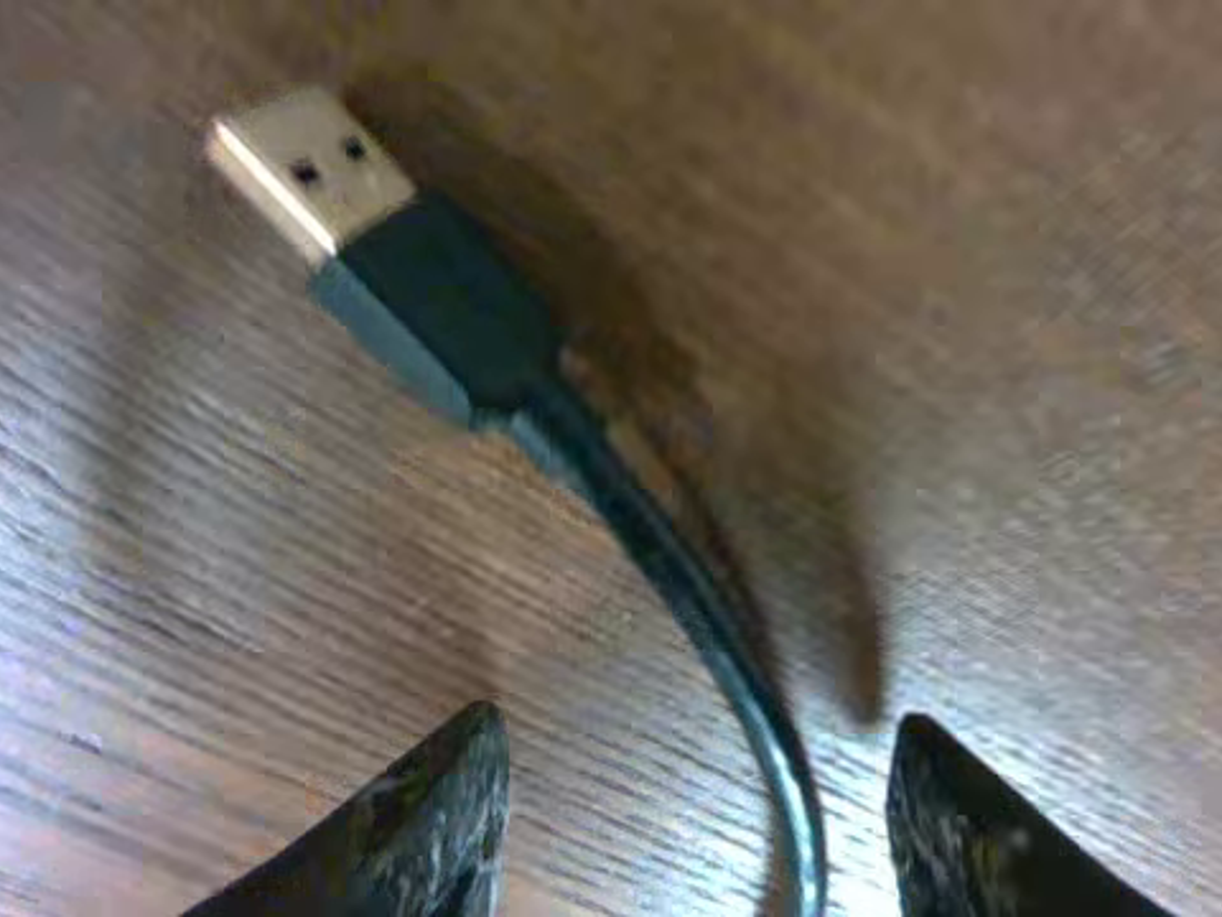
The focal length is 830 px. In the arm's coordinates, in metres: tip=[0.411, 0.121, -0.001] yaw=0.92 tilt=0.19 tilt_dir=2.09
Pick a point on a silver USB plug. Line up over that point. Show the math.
Silver USB plug: pixel (306, 166)
Where the gripper would land: (701, 695)
Error right in the image ≈ -0.036 m
Error up in the image ≈ 0.063 m
Image right, in the arm's axes = (cos(yaw), sin(yaw)) = (cos(0.92), sin(0.92)) = (0.606, 0.796)
Image up, in the arm's axes = (-sin(yaw), cos(yaw)) = (-0.796, 0.606)
Move = error right * image right + error up * image up = -0.036 * (0.606, 0.796) + 0.063 * (-0.796, 0.606) = (-0.072, 0.010) m
Goal = tip + move = (0.411, 0.121) + (-0.072, 0.010) = (0.339, 0.131) m
Distance to move = sqrt((-0.072)^2 + 0.010^2) = 0.073 m
Lined up before moving (within 0.02 m)? 0.073 >= 0.02, so no
